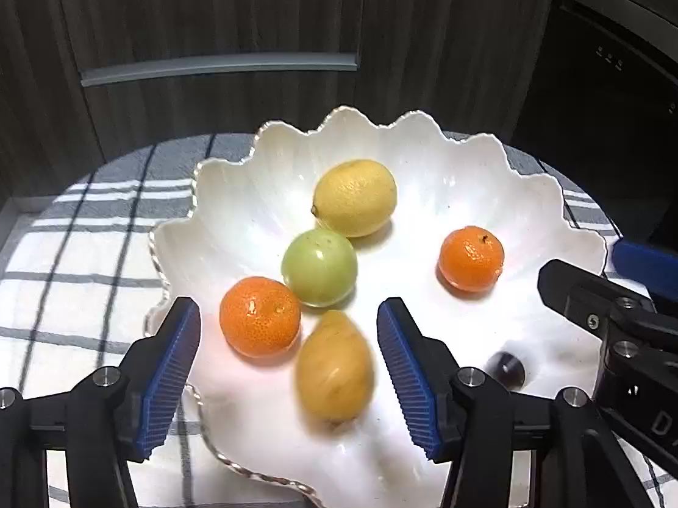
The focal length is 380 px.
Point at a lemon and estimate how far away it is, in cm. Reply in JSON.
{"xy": [355, 198], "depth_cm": 24.2}
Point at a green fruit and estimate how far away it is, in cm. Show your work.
Location: (321, 258)
Opposite edges: (294, 238), (347, 294)
Size in pixels = sqrt((347 - 294)^2 + (294 - 238)^2) = 77 px
Real size: about 4.6 cm
Distance from the camera = focal length * real size / size in pixels = 380 * 4.6 / 77 = 22.7 cm
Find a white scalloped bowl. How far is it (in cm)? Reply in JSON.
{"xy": [365, 472], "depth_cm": 15.2}
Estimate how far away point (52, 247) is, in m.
0.275
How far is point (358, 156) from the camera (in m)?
0.294
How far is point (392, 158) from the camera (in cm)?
29.4
